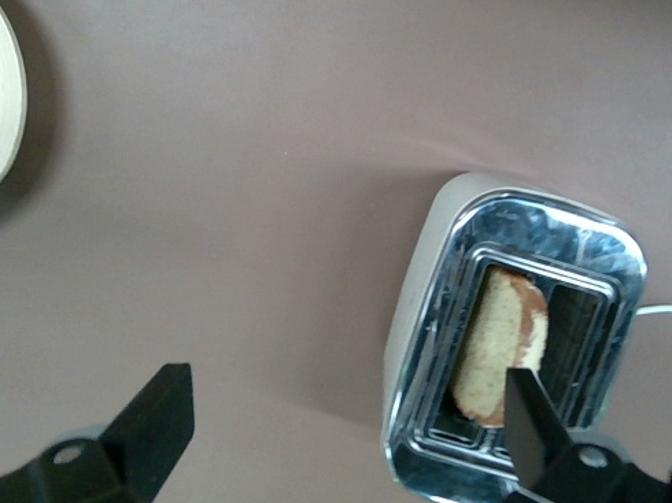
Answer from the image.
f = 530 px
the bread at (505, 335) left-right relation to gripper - right
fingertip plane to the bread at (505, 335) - 7 in
